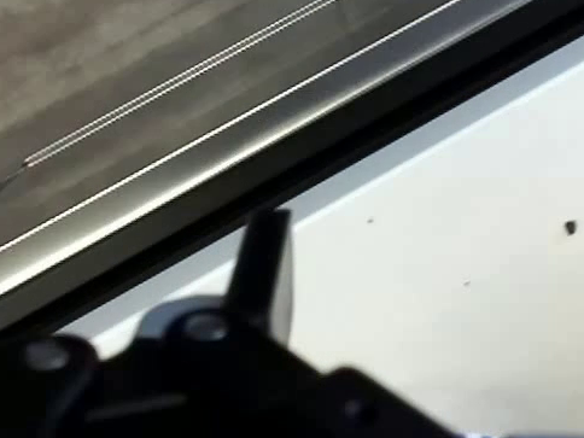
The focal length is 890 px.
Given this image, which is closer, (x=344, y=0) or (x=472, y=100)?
(x=472, y=100)

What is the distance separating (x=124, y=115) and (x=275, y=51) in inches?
7.11

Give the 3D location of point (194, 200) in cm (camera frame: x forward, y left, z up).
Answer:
(40.2, 4.3, 0.9)

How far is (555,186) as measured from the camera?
0.367 metres

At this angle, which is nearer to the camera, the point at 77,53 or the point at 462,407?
the point at 462,407

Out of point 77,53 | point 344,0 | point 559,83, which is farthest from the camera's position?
point 77,53

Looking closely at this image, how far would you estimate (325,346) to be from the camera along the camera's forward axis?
0.366 metres

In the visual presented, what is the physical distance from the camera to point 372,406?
94 millimetres

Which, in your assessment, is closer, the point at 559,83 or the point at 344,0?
the point at 559,83

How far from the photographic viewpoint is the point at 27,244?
1.292ft

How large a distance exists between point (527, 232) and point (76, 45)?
903 millimetres

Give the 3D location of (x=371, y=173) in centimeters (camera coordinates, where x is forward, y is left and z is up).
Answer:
(36.4, -3.3, 1.9)

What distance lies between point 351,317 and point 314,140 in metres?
0.086

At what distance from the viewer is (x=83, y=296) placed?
0.414 m

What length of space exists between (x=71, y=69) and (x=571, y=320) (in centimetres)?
91.2

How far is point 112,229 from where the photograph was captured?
399mm

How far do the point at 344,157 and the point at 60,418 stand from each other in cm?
32.3

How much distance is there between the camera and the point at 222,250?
372 mm

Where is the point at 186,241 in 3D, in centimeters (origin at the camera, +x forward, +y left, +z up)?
(42.0, 4.8, -1.0)

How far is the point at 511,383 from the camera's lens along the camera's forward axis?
38.2 cm

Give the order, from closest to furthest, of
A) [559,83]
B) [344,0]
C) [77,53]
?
[559,83], [344,0], [77,53]

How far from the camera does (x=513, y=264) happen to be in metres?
0.371

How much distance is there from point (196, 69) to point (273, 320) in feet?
2.880
